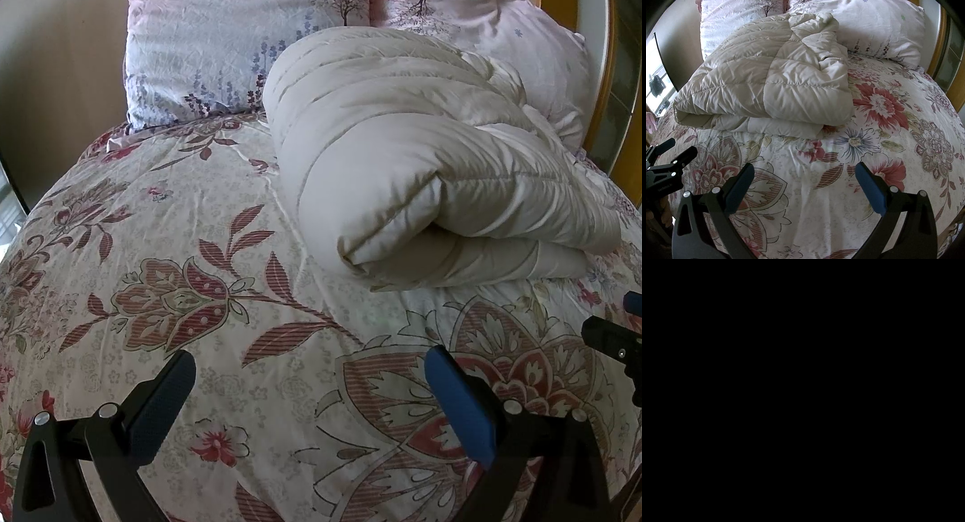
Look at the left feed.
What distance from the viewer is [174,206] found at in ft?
0.648

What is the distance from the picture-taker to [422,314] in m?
0.136

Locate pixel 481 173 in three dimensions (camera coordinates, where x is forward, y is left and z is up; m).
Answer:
(0.079, -0.054, 0.030)

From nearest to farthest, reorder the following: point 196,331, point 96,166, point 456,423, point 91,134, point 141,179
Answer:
point 456,423, point 196,331, point 141,179, point 96,166, point 91,134

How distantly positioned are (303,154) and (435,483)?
15.3 cm

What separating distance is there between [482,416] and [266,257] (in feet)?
0.449

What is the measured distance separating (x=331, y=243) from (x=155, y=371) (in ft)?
0.342

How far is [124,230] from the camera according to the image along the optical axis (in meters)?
0.179

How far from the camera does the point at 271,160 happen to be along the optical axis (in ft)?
0.799

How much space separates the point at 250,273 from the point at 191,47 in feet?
1.145

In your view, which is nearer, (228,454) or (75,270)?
(228,454)

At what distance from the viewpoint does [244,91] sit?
1.034 ft

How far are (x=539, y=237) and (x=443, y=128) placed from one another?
7.7 centimetres

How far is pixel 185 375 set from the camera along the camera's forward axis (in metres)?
0.090

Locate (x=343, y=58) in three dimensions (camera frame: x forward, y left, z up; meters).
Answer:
(0.147, -0.017, 0.134)

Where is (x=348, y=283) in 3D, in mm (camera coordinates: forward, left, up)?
(149, -15, -12)

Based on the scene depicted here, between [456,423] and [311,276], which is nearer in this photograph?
[456,423]

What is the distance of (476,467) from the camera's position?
8.1 centimetres

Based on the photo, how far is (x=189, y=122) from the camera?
0.331m

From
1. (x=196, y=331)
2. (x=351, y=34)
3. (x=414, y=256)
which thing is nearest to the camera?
(x=414, y=256)

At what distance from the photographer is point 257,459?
3.42 inches

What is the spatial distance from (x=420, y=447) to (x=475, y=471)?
0.103 feet

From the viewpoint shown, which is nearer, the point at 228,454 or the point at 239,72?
the point at 228,454
